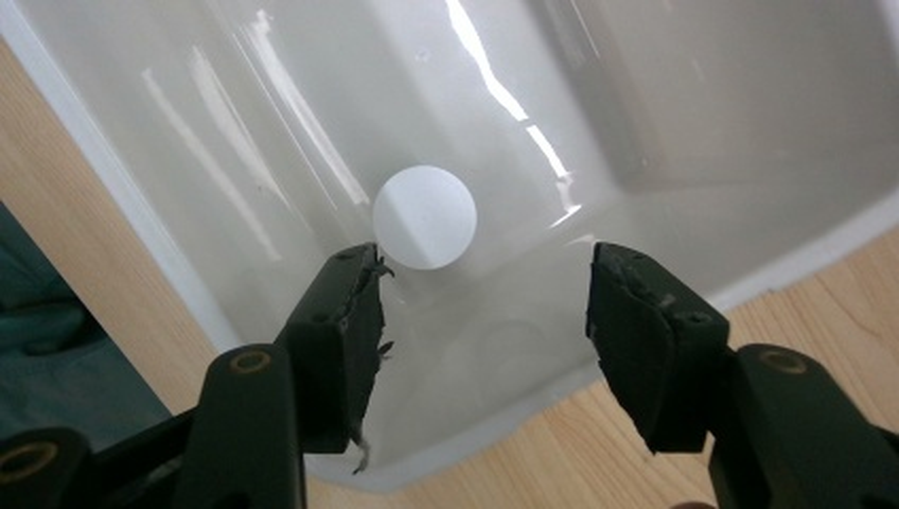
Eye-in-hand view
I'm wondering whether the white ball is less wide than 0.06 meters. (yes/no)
Yes
